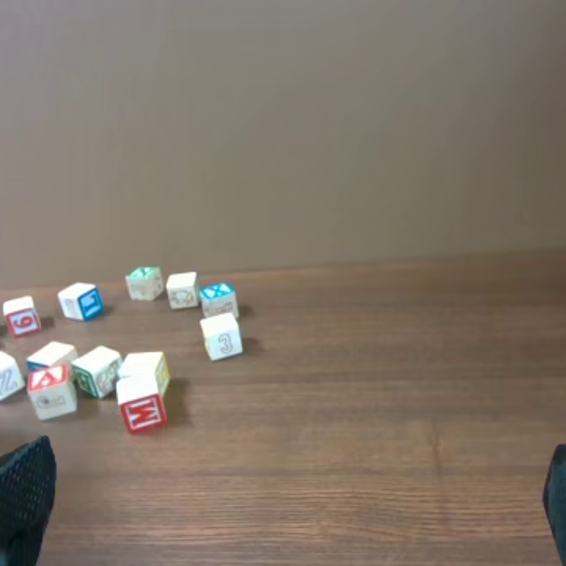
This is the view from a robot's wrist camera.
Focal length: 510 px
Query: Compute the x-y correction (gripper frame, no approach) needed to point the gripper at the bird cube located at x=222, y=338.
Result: 7.2 cm to the left, 16.6 cm down.
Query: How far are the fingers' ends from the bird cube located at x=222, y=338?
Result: 37.2 cm.
